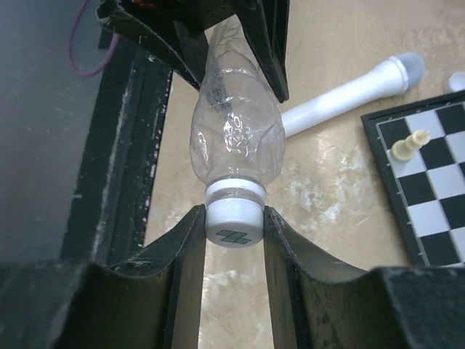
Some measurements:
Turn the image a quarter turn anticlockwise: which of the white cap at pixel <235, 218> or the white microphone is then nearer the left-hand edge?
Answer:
the white microphone
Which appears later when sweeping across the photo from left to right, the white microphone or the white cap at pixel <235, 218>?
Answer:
the white microphone
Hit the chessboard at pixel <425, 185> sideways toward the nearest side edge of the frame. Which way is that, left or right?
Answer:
right
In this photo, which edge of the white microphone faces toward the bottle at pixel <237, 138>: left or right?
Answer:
left
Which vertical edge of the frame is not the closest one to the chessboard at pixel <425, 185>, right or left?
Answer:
left
